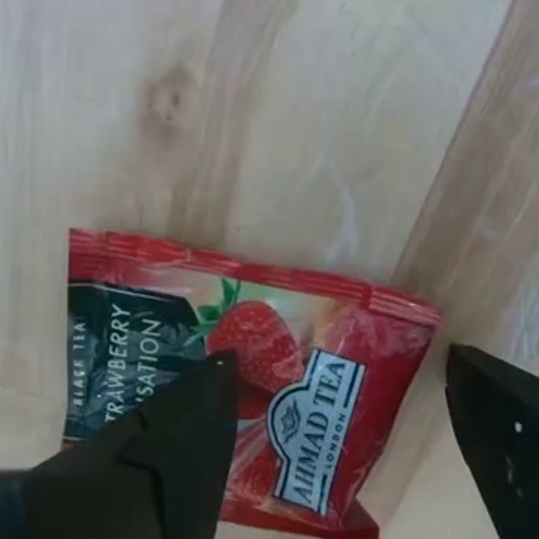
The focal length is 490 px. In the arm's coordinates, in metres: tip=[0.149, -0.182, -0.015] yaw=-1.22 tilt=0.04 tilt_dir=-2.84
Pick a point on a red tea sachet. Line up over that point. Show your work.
Red tea sachet: at (244, 373)
Where the gripper would land: (338, 358)
Error right in the image ≈ -0.021 m
Error up in the image ≈ 0.002 m
Image right, in the arm's axes = (cos(yaw), sin(yaw)) = (cos(-1.22), sin(-1.22)) = (0.344, -0.939)
Image up, in the arm's axes = (-sin(yaw), cos(yaw)) = (0.939, 0.344)
Move = error right × image right + error up × image up = -0.021 × (0.344, -0.939) + 0.002 × (0.939, 0.344) = (-0.005, 0.020) m
Goal = tip + move = (0.149, -0.182) + (-0.005, 0.020) = (0.144, -0.162) m
Distance to move = √((-0.005)² + 0.020²) = 0.021 m
Lined up to begin with (within 0.02 m)? 0.021 ≥ 0.02, so no
